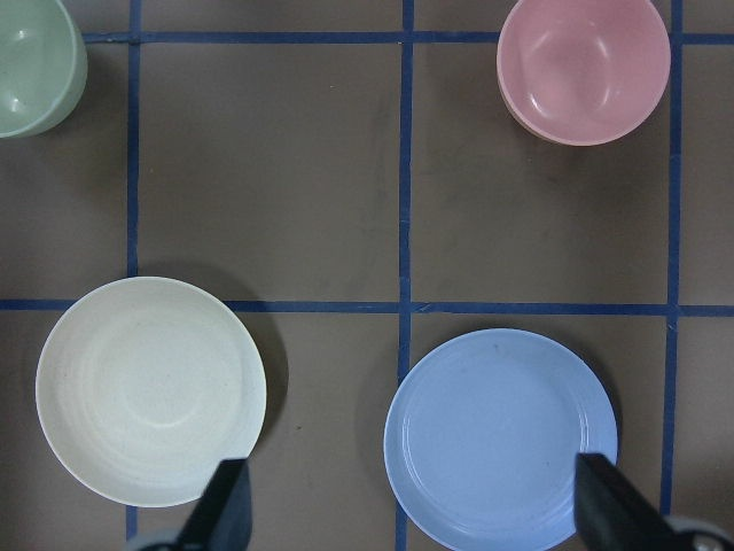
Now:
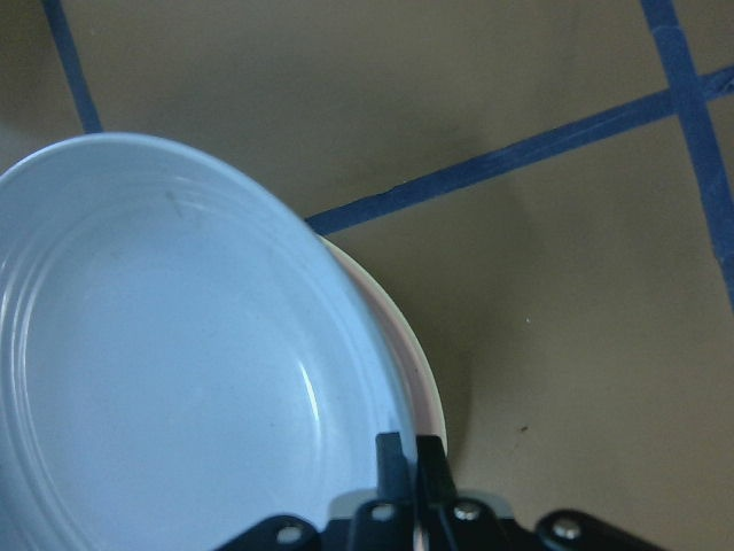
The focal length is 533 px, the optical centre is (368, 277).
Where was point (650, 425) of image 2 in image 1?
[352, 439]
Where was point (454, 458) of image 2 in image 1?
[263, 434]
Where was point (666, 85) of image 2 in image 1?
[398, 300]
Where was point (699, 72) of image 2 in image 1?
[411, 300]
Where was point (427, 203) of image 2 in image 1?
[289, 313]
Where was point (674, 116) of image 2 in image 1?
[397, 314]
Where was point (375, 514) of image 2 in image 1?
on the gripper
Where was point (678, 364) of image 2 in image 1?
[371, 416]
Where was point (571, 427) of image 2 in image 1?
[320, 432]
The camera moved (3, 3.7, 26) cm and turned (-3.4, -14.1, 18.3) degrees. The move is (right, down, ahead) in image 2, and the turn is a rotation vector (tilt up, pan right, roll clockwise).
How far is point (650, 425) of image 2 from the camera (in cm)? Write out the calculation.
Same point in image 1: (352, 439)
Lens distortion: small
With the camera's turn undone = (352, 439) rotated by (3.4, 14.1, -18.3) degrees = (530, 386)
Disparity in x = 530 - 650 = -120 px
Pixels from centre = 530 - 368 = 162 px
Depth = (focal length * move right - pixels from centre * move ahead) / disparity = (533 * 3 - 162 * 26) / (-120) = (1599 - 4212) / (-120) = -2613 / (-120) = 21.8 cm
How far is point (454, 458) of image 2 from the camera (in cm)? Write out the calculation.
Same point in image 1: (263, 434)
Lens distortion: small
With the camera's turn undone = (263, 434) rotated by (3.4, 14.1, -18.3) degrees = (442, 403)
Disparity in y = 403 - 458 = -55 px
Pixels from centre = 403 - 277 = 126 px
Depth = (focal length * move down - pixels from centre * move ahead) / disparity = (533 * 3.7 - 126 * 26) / (-55) = (1972.1 - 3276) / (-55) = -1303.9 / (-55) = 23.7 cm
